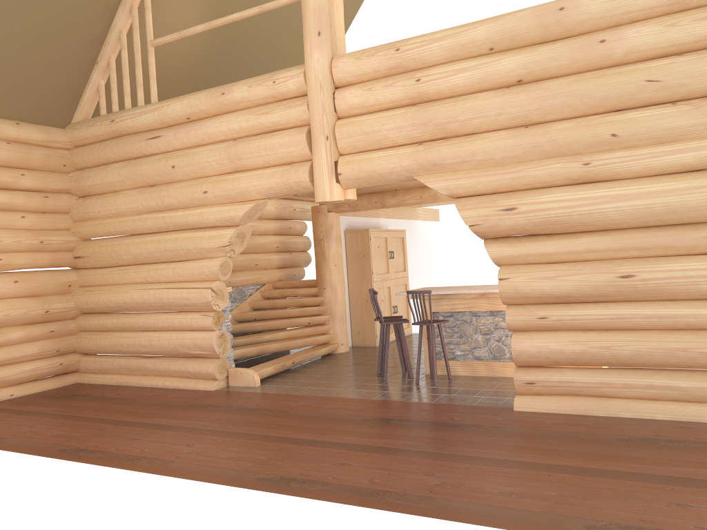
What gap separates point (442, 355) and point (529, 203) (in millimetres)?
3238

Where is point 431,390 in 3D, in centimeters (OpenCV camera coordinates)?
(103, 167, 813)

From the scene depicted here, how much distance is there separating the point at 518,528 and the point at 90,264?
8.82m

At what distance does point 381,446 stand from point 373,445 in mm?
98

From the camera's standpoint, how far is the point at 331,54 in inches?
317

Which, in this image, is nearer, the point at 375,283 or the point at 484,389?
the point at 484,389

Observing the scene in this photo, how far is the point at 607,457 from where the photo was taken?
5.18 metres

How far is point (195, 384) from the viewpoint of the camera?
9.29 metres

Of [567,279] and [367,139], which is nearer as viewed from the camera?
[567,279]

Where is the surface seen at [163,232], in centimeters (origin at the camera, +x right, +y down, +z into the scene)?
(-303, -51, 975)

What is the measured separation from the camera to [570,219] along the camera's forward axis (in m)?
6.56

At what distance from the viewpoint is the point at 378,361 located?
31.4 feet

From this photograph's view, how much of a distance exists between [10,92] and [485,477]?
899 cm

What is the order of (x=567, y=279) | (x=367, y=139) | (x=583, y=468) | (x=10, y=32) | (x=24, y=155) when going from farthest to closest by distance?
(x=24, y=155), (x=10, y=32), (x=367, y=139), (x=567, y=279), (x=583, y=468)

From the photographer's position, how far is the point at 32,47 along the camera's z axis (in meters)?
9.31

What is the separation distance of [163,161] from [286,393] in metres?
4.03

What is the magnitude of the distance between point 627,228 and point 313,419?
4.04m

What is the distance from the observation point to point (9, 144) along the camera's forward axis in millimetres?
9659

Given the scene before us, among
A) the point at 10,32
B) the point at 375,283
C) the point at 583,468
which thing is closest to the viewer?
the point at 583,468

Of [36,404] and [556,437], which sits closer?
[556,437]

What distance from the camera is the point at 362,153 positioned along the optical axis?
25.8ft

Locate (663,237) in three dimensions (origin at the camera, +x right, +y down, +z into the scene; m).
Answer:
(3.16, -0.28, 6.24)

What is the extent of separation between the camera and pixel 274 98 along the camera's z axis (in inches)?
336
